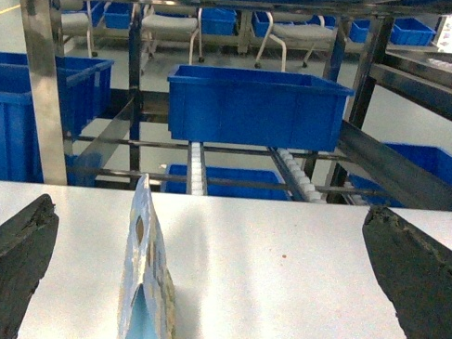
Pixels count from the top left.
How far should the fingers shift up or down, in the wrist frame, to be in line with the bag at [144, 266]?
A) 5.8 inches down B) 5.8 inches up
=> A
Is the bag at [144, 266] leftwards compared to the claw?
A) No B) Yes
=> B
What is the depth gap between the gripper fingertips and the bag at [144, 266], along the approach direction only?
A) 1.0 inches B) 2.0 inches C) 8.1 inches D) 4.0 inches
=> D
